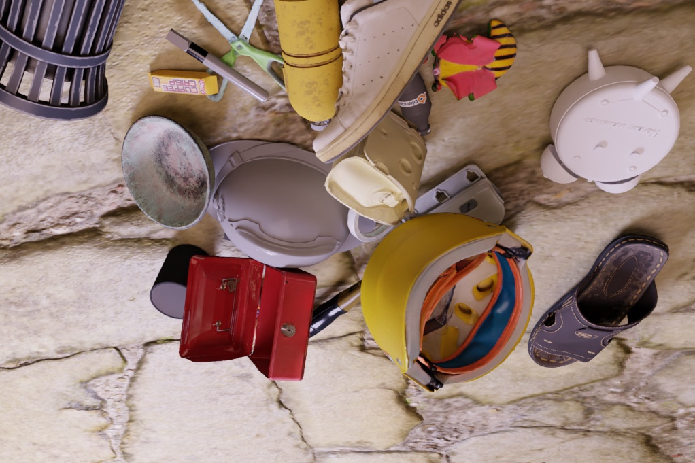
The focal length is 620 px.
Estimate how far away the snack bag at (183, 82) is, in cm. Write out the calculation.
Opposite edges: (149, 80), (218, 84)
Physical size across the view ≈ 8.7 cm
Size in pixels = sqrt((218 - 149)^2 + (84 - 80)^2) = 69 px
Distance = focal length * physical size / size in pixels = 620 * 8.7 / 69 = 78.2 cm
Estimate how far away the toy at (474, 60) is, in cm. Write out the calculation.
Opposite edges: (431, 52), (516, 52)
Physical size across the view ≈ 9.6 cm
Size in pixels = 516 - 431 = 85 px
Distance = focal length * physical size / size in pixels = 620 * 9.6 / 85 = 70.0 cm
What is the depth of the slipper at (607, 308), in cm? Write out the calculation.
Opposite edges: (662, 241), (545, 367)
Physical size across the view ≈ 23.9 cm
Size in pixels = sqrt((662 - 545)^2 + (367 - 241)^2) = 172 px
Distance = focal length * physical size / size in pixels = 620 * 23.9 / 172 = 86.2 cm
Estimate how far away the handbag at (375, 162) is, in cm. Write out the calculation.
Opposite edges: (347, 207), (422, 138)
Physical size across the view ≈ 12.4 cm
Size in pixels = sqrt((422 - 347)^2 + (207 - 138)^2) = 102 px
Distance = focal length * physical size / size in pixels = 620 * 12.4 / 102 = 75.4 cm
